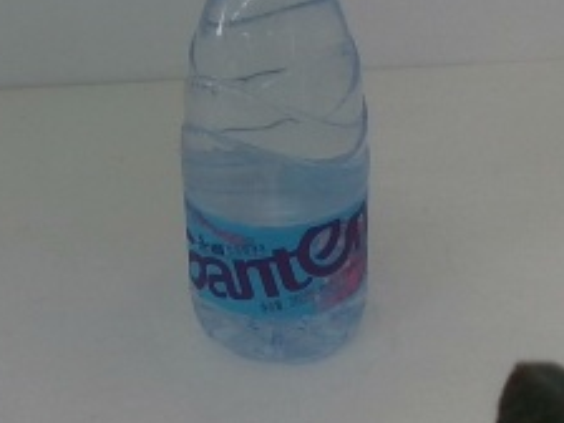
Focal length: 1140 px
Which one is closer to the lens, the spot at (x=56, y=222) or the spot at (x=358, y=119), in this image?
spot at (x=358, y=119)

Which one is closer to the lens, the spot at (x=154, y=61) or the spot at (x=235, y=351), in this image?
spot at (x=235, y=351)

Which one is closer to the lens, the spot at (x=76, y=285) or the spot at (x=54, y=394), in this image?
spot at (x=54, y=394)

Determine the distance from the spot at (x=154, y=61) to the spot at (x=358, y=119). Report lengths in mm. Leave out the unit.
266

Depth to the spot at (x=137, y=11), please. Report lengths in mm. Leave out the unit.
610

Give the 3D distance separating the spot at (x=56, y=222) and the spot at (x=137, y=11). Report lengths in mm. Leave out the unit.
161

